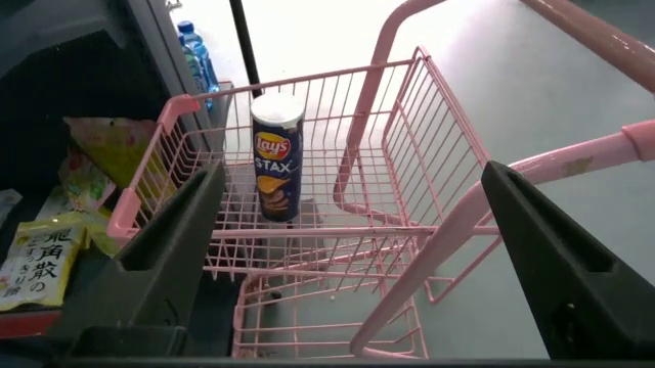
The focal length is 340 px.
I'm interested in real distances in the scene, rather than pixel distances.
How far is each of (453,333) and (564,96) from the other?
4.802 feet

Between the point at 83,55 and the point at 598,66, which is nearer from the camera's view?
the point at 83,55

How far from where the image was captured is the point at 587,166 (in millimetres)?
225

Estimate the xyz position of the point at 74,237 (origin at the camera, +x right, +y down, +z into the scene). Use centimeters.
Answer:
(-42.5, 9.2, 55.7)

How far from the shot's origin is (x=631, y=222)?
1127 millimetres

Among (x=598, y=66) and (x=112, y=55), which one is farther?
(x=598, y=66)

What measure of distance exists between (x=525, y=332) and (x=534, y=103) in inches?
48.73

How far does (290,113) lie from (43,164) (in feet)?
1.785

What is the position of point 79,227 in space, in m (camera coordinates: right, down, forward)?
(-0.428, 0.077, 0.572)

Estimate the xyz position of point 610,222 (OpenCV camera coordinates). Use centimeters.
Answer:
(97.2, 13.4, 113.2)

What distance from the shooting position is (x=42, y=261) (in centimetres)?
52.7

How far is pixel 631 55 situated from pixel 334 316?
0.843 m

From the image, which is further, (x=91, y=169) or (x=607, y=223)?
(x=607, y=223)

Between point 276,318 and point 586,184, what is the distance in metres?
1.205

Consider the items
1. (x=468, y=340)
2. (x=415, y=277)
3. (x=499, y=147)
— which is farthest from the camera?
(x=499, y=147)

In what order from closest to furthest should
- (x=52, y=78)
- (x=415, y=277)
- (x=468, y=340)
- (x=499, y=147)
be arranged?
(x=415, y=277), (x=52, y=78), (x=468, y=340), (x=499, y=147)

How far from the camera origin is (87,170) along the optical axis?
468 mm

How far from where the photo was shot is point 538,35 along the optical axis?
7.171 ft

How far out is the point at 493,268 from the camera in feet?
3.296

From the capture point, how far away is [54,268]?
0.518 m

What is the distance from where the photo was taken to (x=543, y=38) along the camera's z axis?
2.150 m

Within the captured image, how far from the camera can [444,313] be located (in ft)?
3.066

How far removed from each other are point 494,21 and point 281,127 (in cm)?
244.9
